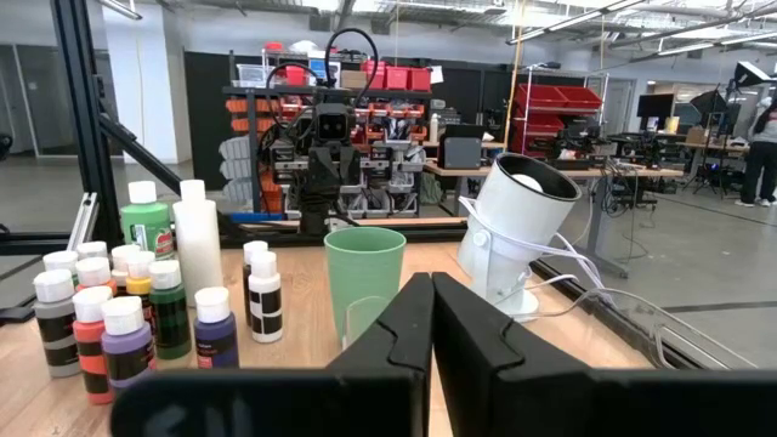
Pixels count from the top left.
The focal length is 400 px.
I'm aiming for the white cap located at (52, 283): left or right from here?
left
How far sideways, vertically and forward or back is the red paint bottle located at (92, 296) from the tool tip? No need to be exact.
0.26 metres to the left / 0.12 metres down / 0.19 metres forward
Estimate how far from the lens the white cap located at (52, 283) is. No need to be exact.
0.36 metres
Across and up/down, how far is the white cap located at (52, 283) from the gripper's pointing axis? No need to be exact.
0.32 metres to the left / 0.12 metres down
